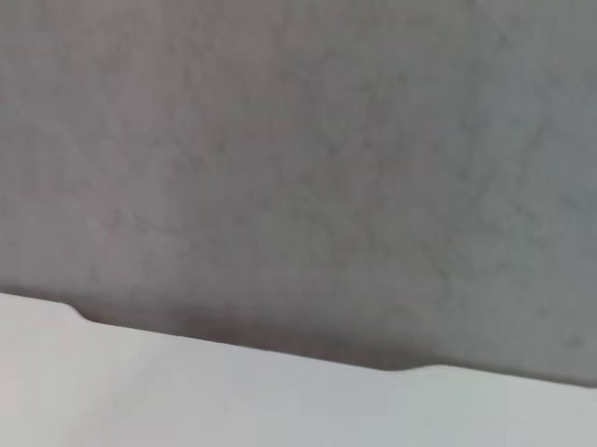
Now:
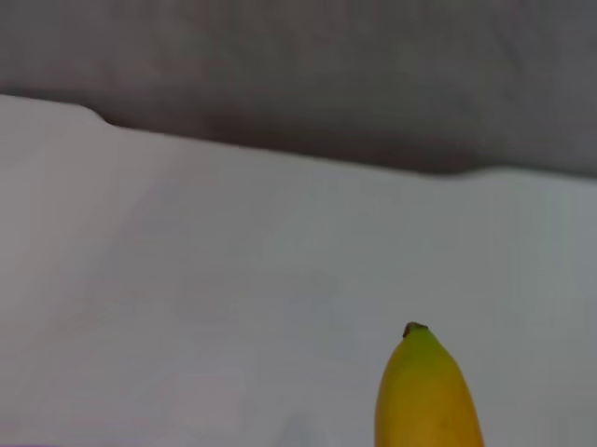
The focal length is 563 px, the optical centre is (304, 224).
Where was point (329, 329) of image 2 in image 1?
out of view
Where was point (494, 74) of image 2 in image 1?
[427, 284]
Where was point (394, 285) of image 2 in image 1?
out of view
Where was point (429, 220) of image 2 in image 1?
[380, 411]
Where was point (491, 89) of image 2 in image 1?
[426, 297]
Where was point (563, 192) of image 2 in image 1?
[495, 388]
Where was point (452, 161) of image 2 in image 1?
[399, 359]
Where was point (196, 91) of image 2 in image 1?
[172, 292]
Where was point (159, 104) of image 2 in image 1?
[137, 303]
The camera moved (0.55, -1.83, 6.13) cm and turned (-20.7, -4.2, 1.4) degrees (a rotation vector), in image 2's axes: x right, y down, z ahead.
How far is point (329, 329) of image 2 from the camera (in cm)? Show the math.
Match in image 1: out of view, so can't triangulate
Estimated depth ≈ 35.3 cm
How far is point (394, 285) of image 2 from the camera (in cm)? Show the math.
Match in image 1: out of view, so can't triangulate
Estimated depth ≈ 37.2 cm
